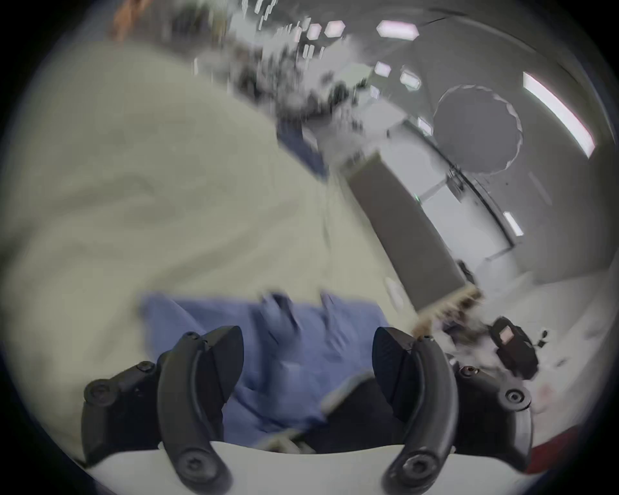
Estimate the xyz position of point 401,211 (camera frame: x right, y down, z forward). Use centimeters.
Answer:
(60.3, -24.2, 108.3)

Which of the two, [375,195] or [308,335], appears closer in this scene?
[308,335]

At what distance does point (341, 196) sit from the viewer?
3.564 feet

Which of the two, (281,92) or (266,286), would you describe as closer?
(266,286)

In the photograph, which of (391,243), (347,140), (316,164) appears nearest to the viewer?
(316,164)

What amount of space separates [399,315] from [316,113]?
2729mm

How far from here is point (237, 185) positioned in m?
0.339

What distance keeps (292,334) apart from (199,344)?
181mm

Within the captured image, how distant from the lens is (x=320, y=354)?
252 millimetres

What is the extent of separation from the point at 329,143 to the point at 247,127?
10.231ft

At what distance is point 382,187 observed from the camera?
1.194 metres

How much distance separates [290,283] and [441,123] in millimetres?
1793

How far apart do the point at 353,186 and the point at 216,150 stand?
1190 mm

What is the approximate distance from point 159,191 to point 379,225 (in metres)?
1.194

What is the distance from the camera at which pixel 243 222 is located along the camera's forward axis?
0.301 m

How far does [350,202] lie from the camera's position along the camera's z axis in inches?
48.05

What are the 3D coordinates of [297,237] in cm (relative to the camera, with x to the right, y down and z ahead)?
(-2.7, -2.4, 41.4)

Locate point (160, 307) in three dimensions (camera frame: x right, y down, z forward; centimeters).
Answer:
(-14.4, 5.8, 13.4)

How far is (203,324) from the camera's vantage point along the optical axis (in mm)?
164

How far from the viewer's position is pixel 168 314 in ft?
0.447

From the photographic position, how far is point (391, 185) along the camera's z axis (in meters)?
1.158

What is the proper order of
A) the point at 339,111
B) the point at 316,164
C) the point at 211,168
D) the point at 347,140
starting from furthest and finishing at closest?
1. the point at 347,140
2. the point at 339,111
3. the point at 316,164
4. the point at 211,168
